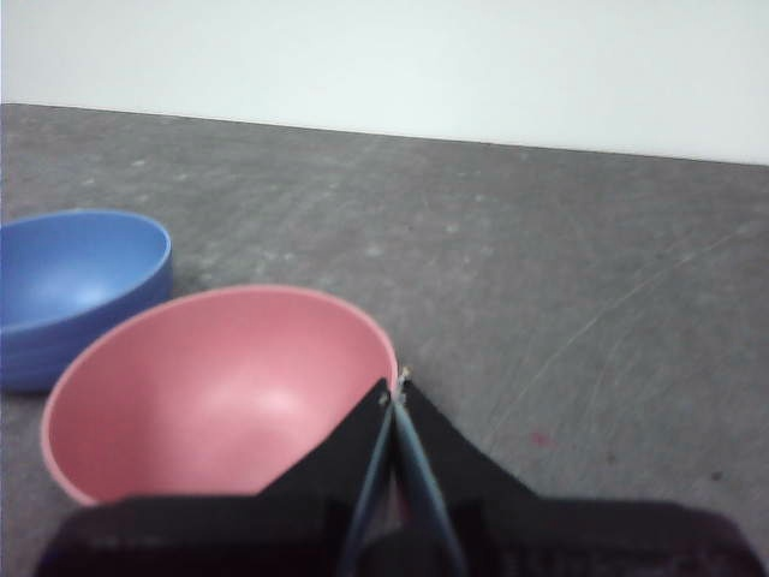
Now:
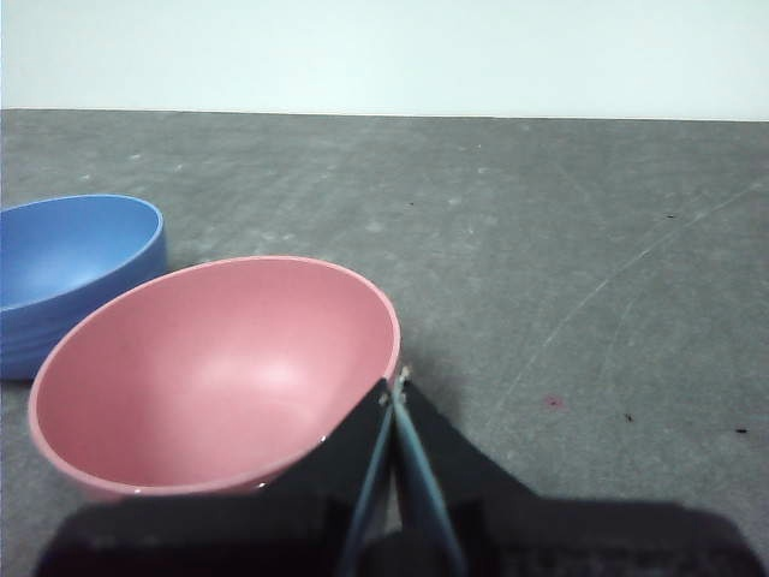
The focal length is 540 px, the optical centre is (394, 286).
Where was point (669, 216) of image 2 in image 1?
[659, 257]
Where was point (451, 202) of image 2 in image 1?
[448, 229]
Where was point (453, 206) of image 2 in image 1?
[451, 233]
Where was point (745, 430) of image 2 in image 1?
[719, 477]
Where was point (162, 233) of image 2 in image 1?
[170, 256]
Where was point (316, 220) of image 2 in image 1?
[317, 240]
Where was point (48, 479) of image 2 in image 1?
[50, 492]
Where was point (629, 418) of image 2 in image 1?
[610, 459]
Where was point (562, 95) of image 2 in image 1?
[561, 126]
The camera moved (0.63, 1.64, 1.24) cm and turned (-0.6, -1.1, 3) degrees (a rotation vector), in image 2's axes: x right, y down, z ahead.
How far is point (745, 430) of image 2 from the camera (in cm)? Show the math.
Same point in image 1: (719, 477)
Lens distortion: small
With the camera's turn undone = (719, 477) rotated by (0.6, 1.1, -3) degrees = (742, 455)
Disparity in y = 455 - 430 = 25 px
Pixels from centre = 455 - 286 = 169 px
Depth = (focal length * move down - pixels from centre * move ahead) / disparity = (540 * 1.64 - 169 * 1.24) / 25 = (885.6 - 209.56) / 25 = 676.04 / 25 = 27.0 cm
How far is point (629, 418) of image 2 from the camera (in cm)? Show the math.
Same point in image 1: (610, 459)
Lens distortion: small
With the camera's turn undone = (610, 459) rotated by (0.6, 1.1, -3) degrees = (630, 442)
Disparity in y = 442 - 418 = 24 px
Pixels from centre = 442 - 286 = 156 px
Depth = (focal length * move down - pixels from centre * move ahead) / disparity = (540 * 1.64 - 156 * 1.24) / 24 = (885.6 - 193.44) / 24 = 692.16 / 24 = 28.8 cm
